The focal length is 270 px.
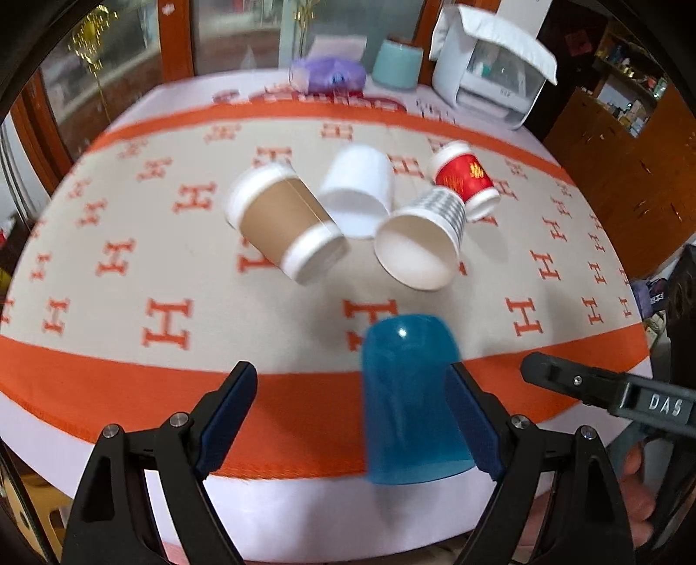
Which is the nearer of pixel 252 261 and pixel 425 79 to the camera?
pixel 252 261

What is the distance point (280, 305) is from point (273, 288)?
0.054ft

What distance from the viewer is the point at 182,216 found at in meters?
0.234

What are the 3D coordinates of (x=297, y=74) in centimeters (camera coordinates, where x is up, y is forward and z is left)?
(44.0, 39.2, 9.7)

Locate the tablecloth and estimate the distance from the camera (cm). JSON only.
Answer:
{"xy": [130, 270], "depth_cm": 19.8}

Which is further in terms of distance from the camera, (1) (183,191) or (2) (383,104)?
(2) (383,104)

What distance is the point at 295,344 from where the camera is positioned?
196 mm

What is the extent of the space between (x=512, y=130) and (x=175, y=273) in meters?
0.817

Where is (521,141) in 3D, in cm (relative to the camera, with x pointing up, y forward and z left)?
(40.2, 50.2, -45.6)

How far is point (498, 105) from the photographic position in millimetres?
460

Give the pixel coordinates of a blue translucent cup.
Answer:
[411, 400]

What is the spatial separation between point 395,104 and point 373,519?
2.046 feet

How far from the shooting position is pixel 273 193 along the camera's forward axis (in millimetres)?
181

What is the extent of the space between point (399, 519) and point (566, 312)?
304 millimetres

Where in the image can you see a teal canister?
[398,63]

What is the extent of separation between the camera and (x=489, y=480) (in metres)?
0.162

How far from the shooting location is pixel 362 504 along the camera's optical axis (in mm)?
147

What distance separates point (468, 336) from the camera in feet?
0.723

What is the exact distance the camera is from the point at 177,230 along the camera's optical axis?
225 mm

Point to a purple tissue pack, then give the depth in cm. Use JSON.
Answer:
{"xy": [326, 76], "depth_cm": 38.9}

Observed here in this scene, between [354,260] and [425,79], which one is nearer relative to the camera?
[354,260]

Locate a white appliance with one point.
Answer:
(492, 74)
